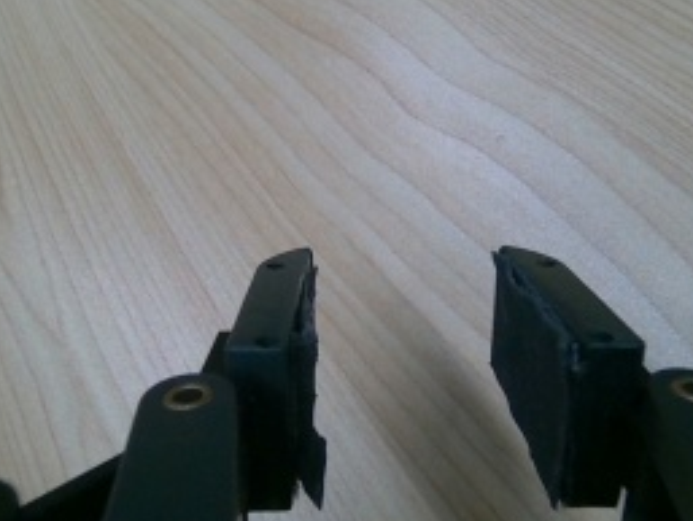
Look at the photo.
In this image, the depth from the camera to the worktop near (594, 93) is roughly 0.148 meters.
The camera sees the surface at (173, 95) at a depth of 0.176 meters.
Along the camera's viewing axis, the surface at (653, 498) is 0.063 meters out.
